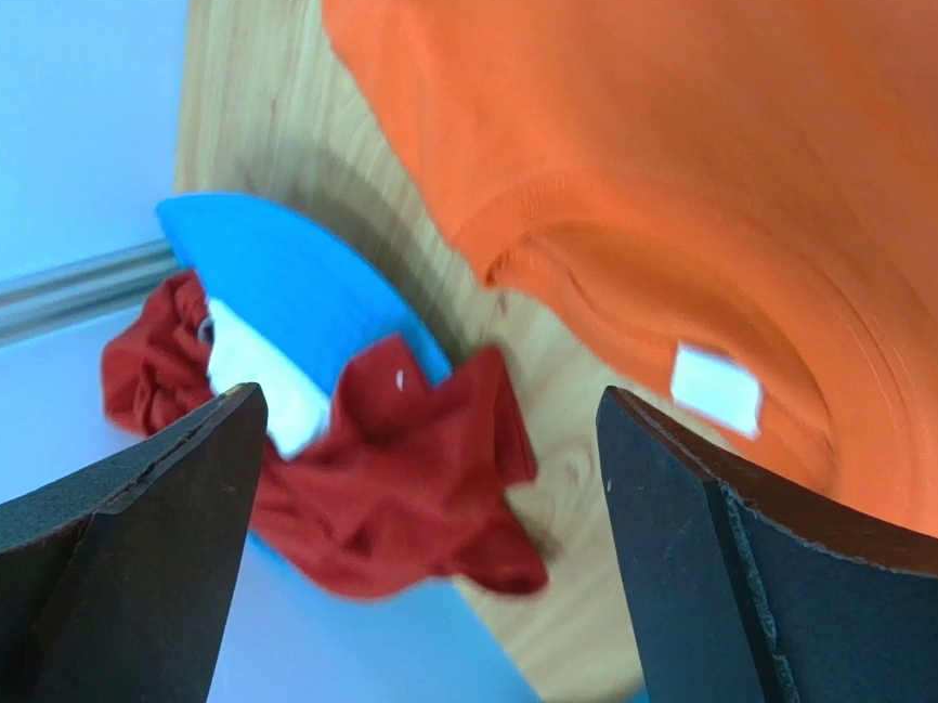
Where would you grab the orange t-shirt @ x=751, y=130, its left or right side, to pull it in toward the middle of the image?
(1) left
(2) right
1
From the camera's view, which side of the white label @ x=716, y=387, left or right, is farther from the gripper?
(1) left
(2) right
2
When packing items in order from the camera's right side to its left side, would the gripper be packed before the white label @ x=716, y=387?
(1) no
(2) yes
1
